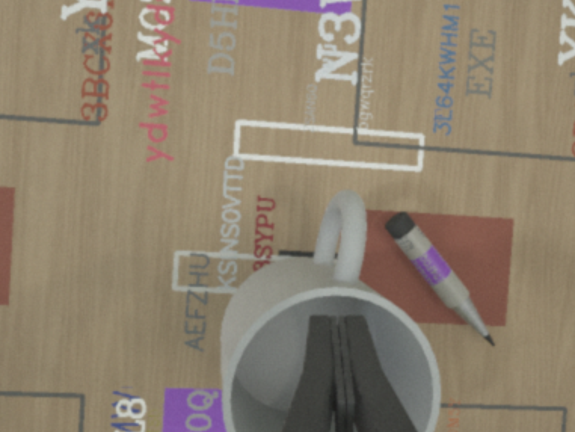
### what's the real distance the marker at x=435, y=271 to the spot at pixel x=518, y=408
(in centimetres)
10 centimetres.

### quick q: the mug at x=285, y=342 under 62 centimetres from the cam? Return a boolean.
True

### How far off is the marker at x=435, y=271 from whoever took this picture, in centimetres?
28 centimetres.

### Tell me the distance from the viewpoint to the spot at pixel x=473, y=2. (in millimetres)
290 millimetres.

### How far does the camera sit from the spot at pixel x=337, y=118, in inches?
11 inches.

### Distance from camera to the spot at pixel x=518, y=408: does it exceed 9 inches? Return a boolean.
True

